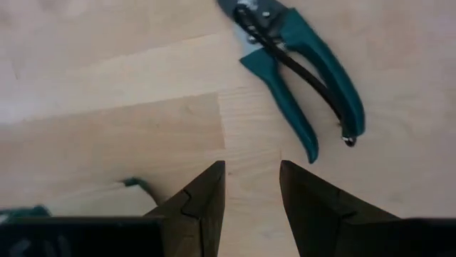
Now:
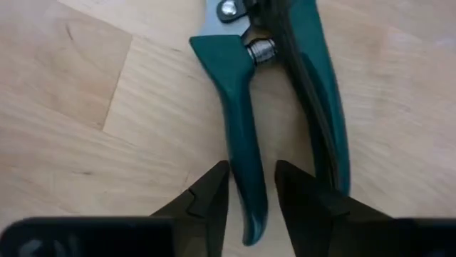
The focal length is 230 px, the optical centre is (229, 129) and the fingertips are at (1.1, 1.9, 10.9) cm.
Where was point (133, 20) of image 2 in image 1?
[214, 85]
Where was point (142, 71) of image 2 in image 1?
[230, 107]
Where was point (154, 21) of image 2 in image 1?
[223, 79]
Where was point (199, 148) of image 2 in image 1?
[279, 130]
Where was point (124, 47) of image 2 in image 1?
[215, 100]
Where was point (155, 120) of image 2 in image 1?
[248, 128]
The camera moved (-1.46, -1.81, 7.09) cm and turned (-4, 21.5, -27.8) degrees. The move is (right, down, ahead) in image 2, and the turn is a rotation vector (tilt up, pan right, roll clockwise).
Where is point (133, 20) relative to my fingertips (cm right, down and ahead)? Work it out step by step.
Match in image 1: (214, 85)
Lens distortion: small, but the point shifts too little to triangulate reliably
Depth by eye ≈ 9.9 cm
Right of the camera = (x − centre x) × depth ÷ focal length = (133 − 229) × 9.9 ÷ 230 = -4.1 cm
Down from the camera = (y − centre y) × depth ÷ focal length = (20 − 129) × 9.9 ÷ 230 = -4.7 cm
Offset = (right, down, depth) − fingertips = (-4.1, -4.7, 9.9) − (1.1, 1.9, 10.9) = (-5.2, -6.6, -1.0) cm
Would closing now pinch that exact spot? no
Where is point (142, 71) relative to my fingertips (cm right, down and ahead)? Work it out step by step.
Match in image 1: (230, 107)
Lens distortion: small
With the camera's turn undone = (230, 107) rotated by (4, -21.5, 27.8) degrees = (158, 71)
Disparity in x = 158 − 142 = 16 px
Pixels from centre = 158 − 229 = -71 px
Depth = (focal length × move right − pixels from centre × move ahead) ÷ disparity = (230 × (-1.46) − (-71) × 7.09) ÷ 16 = (-335.8 − (-503.39)) ÷ 16 = 167.59 ÷ 16 = 10.5 cm
Right of the camera = (x − centre x) × depth ÷ focal length = (142 − 229) × 10.5 ÷ 230 = -4.0 cm
Down from the camera = (y − centre y) × depth ÷ focal length = (71 − 129) × 10.5 ÷ 230 = -2.6 cm
Offset = (right, down, depth) − fingertips = (-4.0, -2.6, 10.5) − (1.1, 1.9, 10.9) = (-5.1, -4.5, -0.4) cm
Would closing now pinch that exact spot? no
